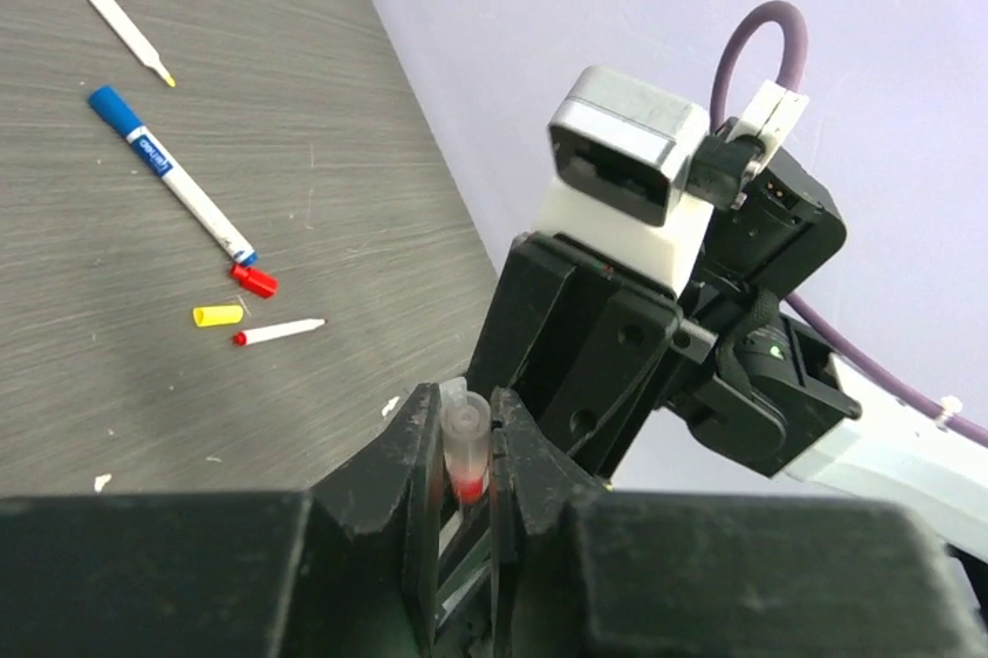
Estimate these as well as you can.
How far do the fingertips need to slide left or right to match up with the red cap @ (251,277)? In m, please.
0.154 m left
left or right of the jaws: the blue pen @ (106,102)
Left
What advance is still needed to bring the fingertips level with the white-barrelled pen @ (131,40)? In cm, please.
34.4 cm
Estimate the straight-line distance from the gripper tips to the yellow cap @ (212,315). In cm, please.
29.4 cm
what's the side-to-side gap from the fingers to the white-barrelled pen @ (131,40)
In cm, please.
23.9 cm left
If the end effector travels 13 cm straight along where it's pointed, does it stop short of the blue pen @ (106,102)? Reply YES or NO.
YES
